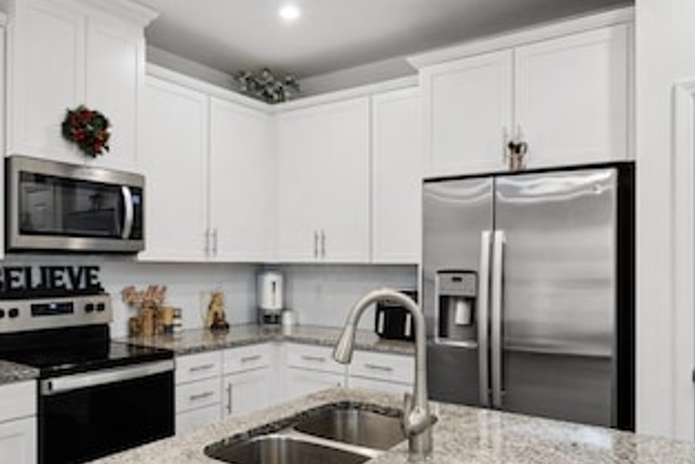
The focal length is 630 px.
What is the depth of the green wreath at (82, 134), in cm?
297.1
